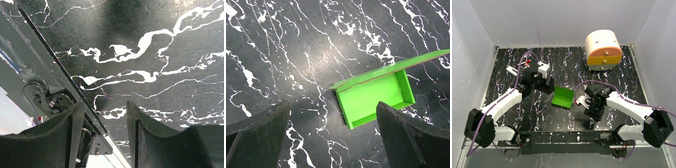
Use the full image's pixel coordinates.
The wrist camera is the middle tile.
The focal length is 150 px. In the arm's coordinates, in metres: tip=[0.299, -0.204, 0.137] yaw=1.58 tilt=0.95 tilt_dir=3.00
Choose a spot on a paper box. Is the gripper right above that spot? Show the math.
Paper box: at (373, 96)
Spot straight below the gripper: (320, 99)
Error right in the image ≈ 0.098 m
Error up in the image ≈ 0.004 m
Image right, in the arm's axes = (cos(yaw), sin(yaw)) = (cos(1.58), sin(1.58)) = (-0.009, 1.000)
Image up, in the arm's axes = (-sin(yaw), cos(yaw)) = (-1.000, -0.009)
Move = error right × image right + error up × image up = 0.098 × (-0.009, 1.000) + 0.004 × (-1.000, -0.009) = (-0.005, 0.098) m
Target = tip + move = (0.299, -0.204) + (-0.005, 0.098) = (0.294, -0.106) m
Length of the move = √((-0.005)² + 0.098²) = 0.098 m
Lined up (within 0.02 m)? 0.098 ≥ 0.02, so no
